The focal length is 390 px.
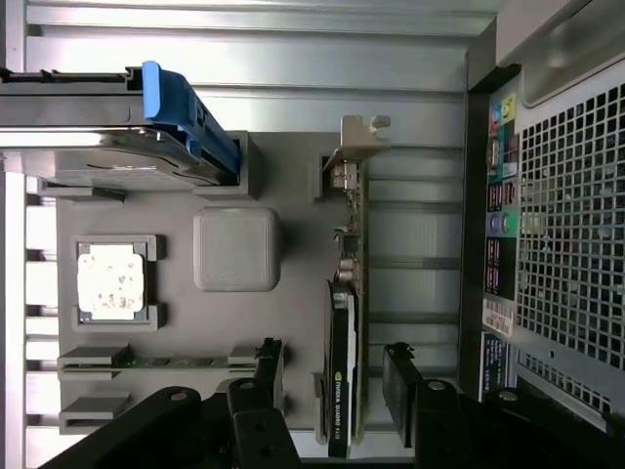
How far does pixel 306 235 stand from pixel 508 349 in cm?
15.8

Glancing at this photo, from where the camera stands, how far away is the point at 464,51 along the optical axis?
0.881 feet

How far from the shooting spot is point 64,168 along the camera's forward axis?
0.16 meters

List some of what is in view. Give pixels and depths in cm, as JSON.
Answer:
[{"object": "gpu", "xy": [342, 322], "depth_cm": 19.4}, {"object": "blue handle", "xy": [186, 112], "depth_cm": 12.0}]

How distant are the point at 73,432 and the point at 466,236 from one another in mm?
286

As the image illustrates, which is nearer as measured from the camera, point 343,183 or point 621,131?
point 621,131

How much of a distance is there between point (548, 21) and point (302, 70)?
0.15m

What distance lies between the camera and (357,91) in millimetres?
270

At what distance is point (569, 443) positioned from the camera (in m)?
0.08

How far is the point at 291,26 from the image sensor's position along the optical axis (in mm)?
270

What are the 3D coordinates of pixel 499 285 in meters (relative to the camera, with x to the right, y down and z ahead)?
(0.117, 0.029, 0.237)

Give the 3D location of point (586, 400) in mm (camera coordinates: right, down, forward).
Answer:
(120, 70, 165)

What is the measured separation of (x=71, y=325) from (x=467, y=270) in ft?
0.90

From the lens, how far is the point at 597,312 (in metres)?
0.16

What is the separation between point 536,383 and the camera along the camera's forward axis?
223mm

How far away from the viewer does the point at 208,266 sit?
0.13 meters

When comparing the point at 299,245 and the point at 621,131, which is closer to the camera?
the point at 621,131

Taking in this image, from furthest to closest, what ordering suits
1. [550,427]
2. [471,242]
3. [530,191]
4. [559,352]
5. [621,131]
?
[471,242], [530,191], [559,352], [621,131], [550,427]
